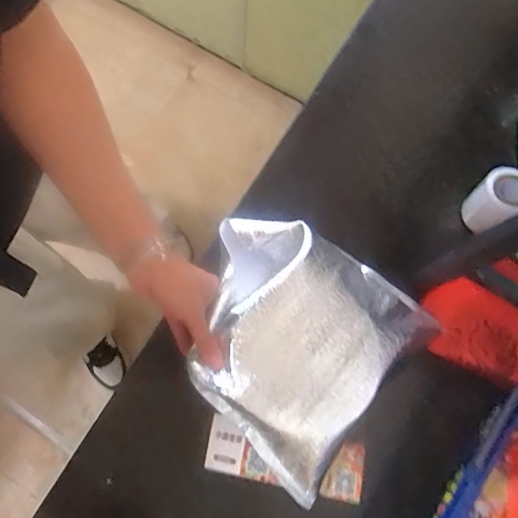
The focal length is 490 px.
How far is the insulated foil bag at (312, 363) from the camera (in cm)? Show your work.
Edges: (221, 223), (404, 355)
Actual size ≈ 22.7 cm
Size in the image = √((404 − 221)² + (355 − 223)²) = 226 px
Distance from the camera = focal length × actual size ÷ size in the image = 490 × 22.7 ÷ 226 = 49.2 cm
